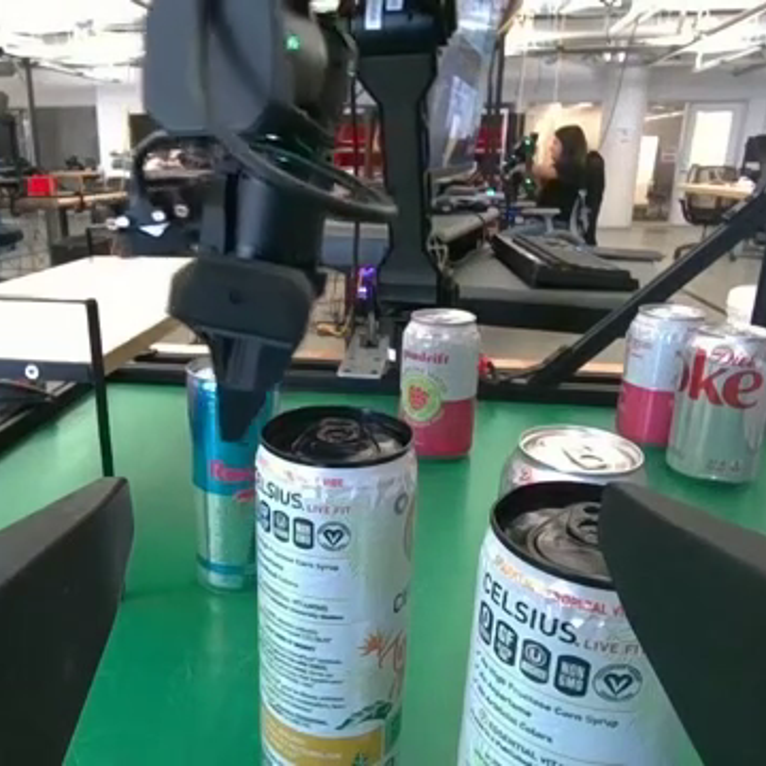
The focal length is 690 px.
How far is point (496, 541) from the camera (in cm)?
17.5
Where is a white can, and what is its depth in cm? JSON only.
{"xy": [335, 456], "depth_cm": 22.3}
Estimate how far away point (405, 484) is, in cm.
22.9
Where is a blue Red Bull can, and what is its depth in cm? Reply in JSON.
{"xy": [222, 458], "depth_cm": 38.5}
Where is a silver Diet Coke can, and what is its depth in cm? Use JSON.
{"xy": [728, 384], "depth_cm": 54.0}
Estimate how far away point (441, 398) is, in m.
0.580
